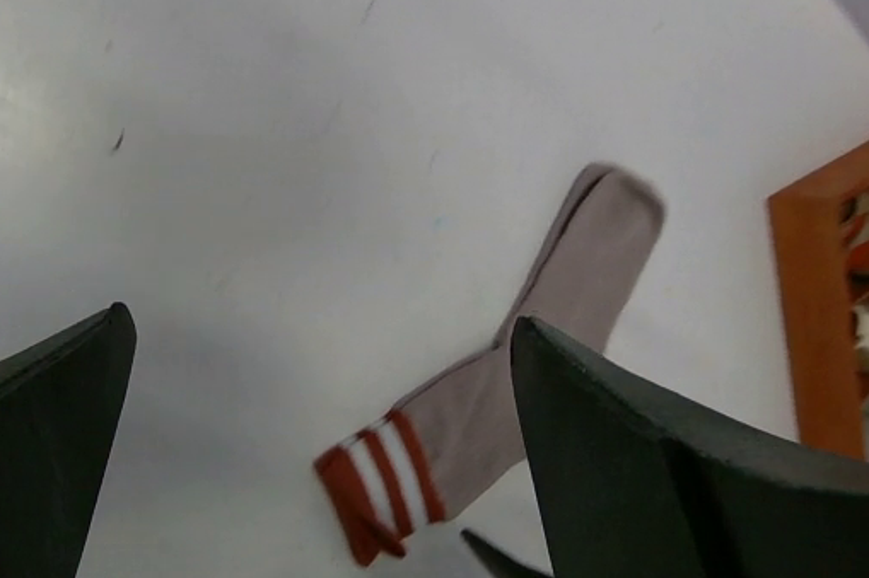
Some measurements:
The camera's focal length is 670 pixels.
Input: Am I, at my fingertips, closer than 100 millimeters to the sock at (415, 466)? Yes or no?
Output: no
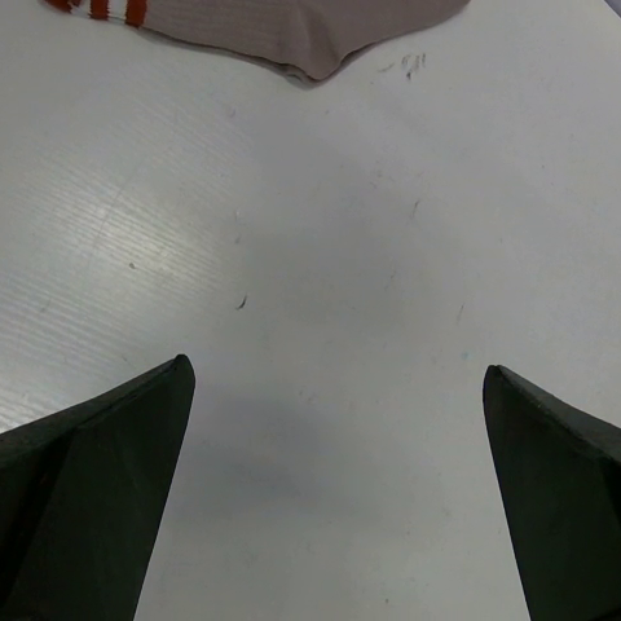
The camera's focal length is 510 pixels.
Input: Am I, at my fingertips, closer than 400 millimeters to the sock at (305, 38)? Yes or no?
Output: yes
